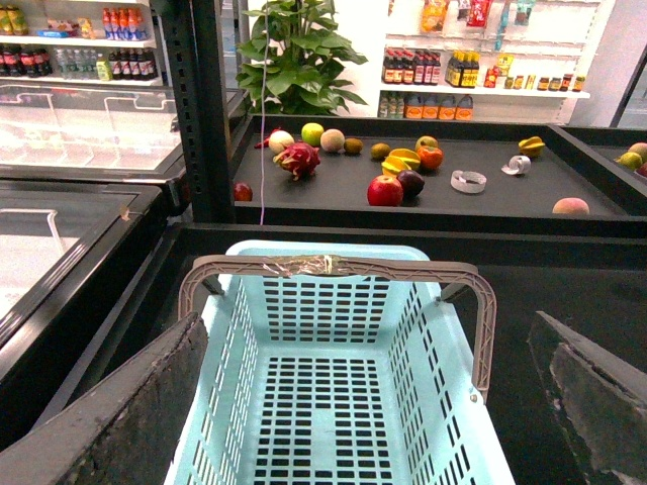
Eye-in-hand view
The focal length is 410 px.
What's the range from the camera to pixel (321, 326)?
1) 66cm 2) 143cm
1
Which sits closer to the camera, the pale blue basket located at (324, 304) or pixel (491, 300), in this frame?
1) pixel (491, 300) 2) the pale blue basket located at (324, 304)
1
Can you tell me which is farther away, pixel (292, 146) or pixel (324, 365)?
1) pixel (324, 365) 2) pixel (292, 146)
2
Roughly how far is the pale blue basket located at (324, 304) from pixel (321, 326) in the actual scene?
1) 8cm 2) 15cm 3) 5cm 4) 27cm
3
How far does the camera sit from pixel (143, 276)?
1) 128cm 2) 224cm 3) 41cm 4) 73cm
4
Report the depth value at pixel (438, 150).
1) 210cm 2) 134cm
2
